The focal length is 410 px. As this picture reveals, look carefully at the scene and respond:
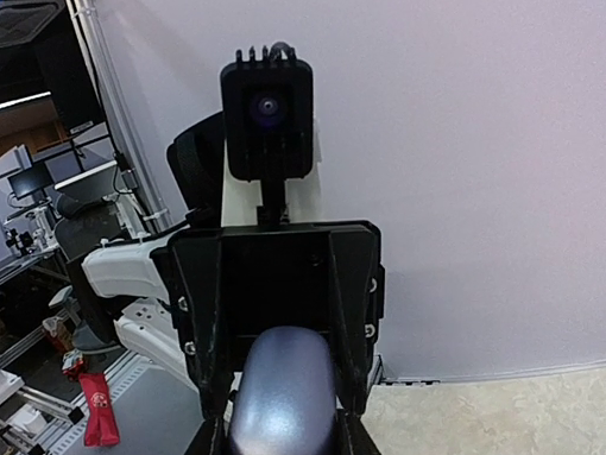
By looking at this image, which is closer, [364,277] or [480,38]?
[364,277]

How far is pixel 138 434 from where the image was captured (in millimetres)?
560

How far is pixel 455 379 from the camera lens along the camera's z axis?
0.513 meters

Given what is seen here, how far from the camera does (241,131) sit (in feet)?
0.509

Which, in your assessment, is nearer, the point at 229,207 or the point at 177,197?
the point at 229,207

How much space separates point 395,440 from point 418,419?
0.134 feet

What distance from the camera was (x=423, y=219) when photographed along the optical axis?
0.485m

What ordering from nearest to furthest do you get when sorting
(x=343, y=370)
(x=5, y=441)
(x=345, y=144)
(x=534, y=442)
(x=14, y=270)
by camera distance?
1. (x=343, y=370)
2. (x=534, y=442)
3. (x=345, y=144)
4. (x=5, y=441)
5. (x=14, y=270)

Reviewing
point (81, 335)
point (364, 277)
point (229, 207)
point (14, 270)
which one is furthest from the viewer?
point (14, 270)

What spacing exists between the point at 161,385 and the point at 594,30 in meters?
0.847

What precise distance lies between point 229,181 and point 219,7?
1.238 feet

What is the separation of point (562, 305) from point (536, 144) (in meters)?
0.214

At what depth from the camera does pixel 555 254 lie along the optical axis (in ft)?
1.421

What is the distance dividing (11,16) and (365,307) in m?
4.115

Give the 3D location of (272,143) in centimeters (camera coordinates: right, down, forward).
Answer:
(-1.2, -3.4, 16.0)

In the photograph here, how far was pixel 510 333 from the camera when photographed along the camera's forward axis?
48.9 cm

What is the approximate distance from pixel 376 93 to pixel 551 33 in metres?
0.215

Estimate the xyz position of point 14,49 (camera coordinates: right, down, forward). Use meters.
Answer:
(-3.017, -1.906, 3.237)

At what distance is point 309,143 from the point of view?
0.161m

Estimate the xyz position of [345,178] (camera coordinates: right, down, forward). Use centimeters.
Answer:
(5.3, -6.0, 50.2)

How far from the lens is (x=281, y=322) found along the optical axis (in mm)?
183

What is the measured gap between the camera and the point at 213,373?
4.40 inches

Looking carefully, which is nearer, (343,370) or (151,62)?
(343,370)
